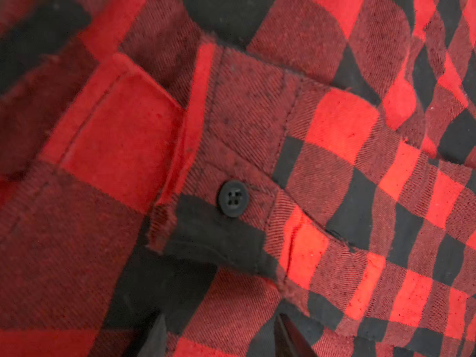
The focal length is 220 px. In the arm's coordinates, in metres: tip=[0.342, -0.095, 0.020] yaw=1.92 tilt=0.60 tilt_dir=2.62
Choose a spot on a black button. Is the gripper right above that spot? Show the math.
Black button: pixel (233, 199)
Where the gripper would land: (209, 320)
Offset right in the image ≈ 0.005 m
Offset up in the image ≈ 0.051 m
Image right, in the arm's axes = (cos(yaw), sin(yaw)) = (cos(1.92), sin(1.92)) = (-0.342, 0.940)
Image up, in the arm's axes = (-sin(yaw), cos(yaw)) = (-0.940, -0.342)
Move = offset right × image right + offset up × image up = 0.005 × (-0.342, 0.940) + 0.051 × (-0.940, -0.342) = (-0.050, -0.013) m
Target = tip + move = (0.342, -0.095) + (-0.050, -0.013) = (0.292, -0.108) m
Distance to move = √((-0.050)² + (-0.013)²) = 0.052 m
Lined up (within 0.02 m)? 0.052 ≥ 0.02, so no
